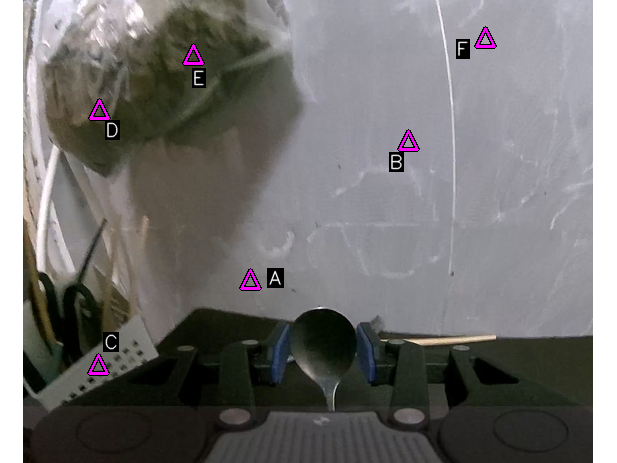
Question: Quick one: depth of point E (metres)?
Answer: around 0.197 m

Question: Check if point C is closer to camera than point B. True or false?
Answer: true

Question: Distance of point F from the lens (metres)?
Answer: around 0.201 m

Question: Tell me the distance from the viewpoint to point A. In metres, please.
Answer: around 0.383 m

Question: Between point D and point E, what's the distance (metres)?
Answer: around 0.096 m

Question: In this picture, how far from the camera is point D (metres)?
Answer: around 0.198 m

